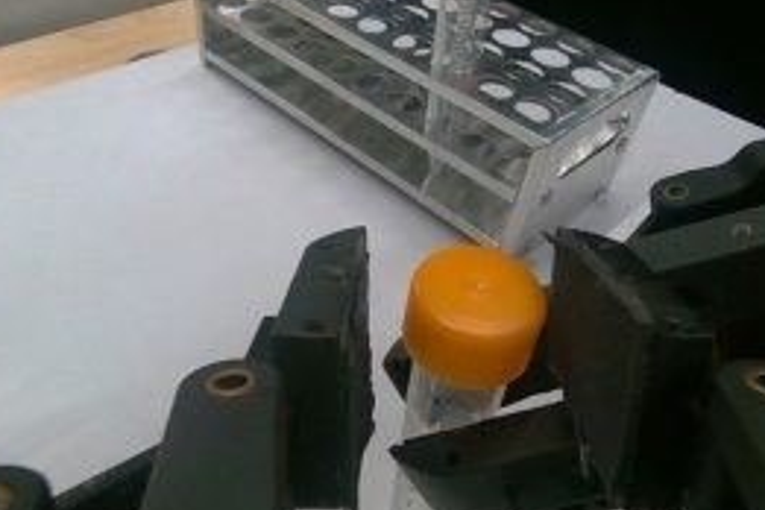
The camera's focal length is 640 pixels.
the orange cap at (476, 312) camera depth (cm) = 9
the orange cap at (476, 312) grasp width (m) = 0.02
